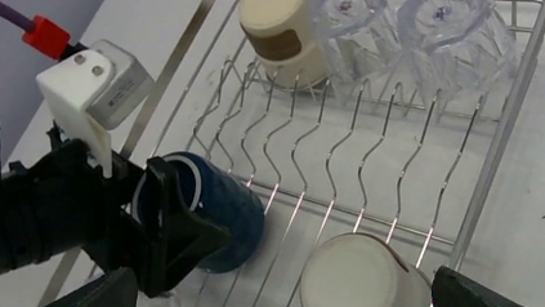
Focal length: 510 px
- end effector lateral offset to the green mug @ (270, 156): No green mug in view
- can see the beige cup: Yes
